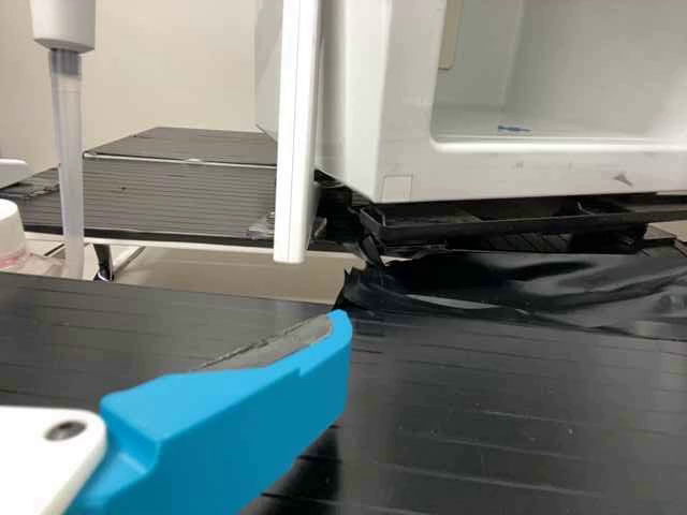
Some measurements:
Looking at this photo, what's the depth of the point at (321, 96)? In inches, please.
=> About 11.7 in.
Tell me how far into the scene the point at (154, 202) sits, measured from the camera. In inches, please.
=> 17.7 in or so.
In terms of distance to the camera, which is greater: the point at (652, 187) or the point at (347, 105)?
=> The point at (652, 187), I'd say.
